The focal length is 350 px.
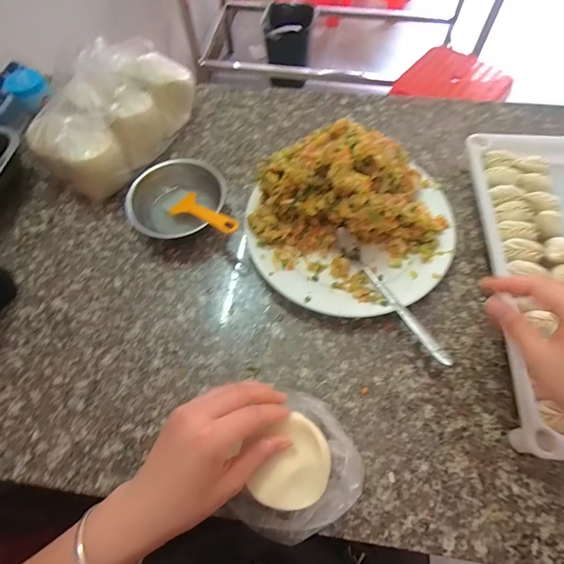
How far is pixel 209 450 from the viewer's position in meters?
0.236

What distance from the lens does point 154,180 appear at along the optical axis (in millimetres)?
452

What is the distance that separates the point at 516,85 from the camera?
6.817 feet

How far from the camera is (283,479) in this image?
0.920 feet

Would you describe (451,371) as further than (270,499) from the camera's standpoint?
Yes

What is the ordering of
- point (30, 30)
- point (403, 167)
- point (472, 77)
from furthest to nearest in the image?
point (472, 77) > point (30, 30) > point (403, 167)

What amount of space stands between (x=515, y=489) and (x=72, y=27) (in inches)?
52.38

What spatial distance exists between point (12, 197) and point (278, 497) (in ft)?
1.690

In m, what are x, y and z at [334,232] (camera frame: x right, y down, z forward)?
(0.062, -0.059, 0.418)

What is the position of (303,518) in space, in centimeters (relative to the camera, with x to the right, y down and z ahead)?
(1.8, 19.7, 29.0)

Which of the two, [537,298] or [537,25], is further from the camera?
[537,25]

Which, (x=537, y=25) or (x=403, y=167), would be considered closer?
(x=403, y=167)

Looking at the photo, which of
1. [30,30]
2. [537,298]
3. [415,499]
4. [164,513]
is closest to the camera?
[164,513]

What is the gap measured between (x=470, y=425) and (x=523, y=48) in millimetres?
2626

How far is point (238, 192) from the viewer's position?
1.608 ft

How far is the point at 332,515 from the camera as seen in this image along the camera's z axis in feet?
0.949

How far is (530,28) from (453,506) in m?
2.785

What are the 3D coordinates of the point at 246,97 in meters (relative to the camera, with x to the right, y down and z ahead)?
(-0.056, -0.295, 0.557)

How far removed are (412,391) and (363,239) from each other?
6.97 inches

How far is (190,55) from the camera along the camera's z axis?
136.9cm

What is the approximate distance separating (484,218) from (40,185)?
1.946 feet

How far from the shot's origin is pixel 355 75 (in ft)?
4.616

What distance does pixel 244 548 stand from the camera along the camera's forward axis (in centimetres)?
36.4
